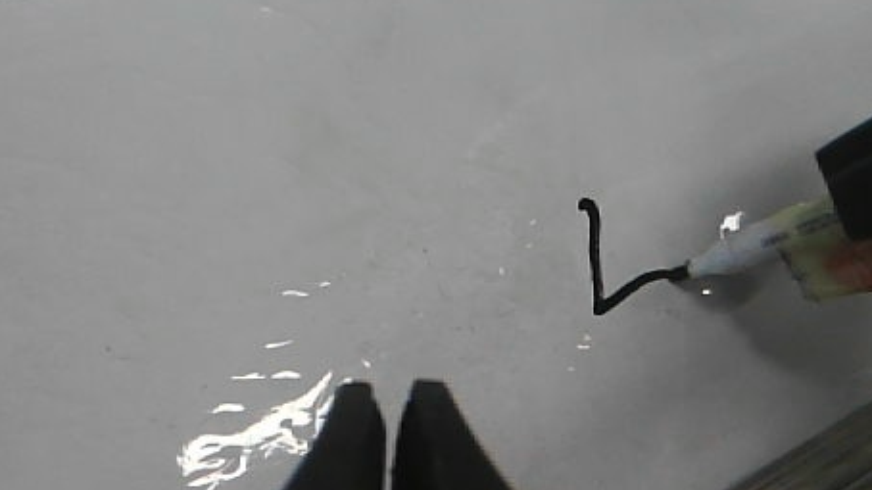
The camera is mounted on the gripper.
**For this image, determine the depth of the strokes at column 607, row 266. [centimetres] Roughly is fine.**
32

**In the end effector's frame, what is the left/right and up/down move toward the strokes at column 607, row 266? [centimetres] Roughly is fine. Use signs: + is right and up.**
7, -7

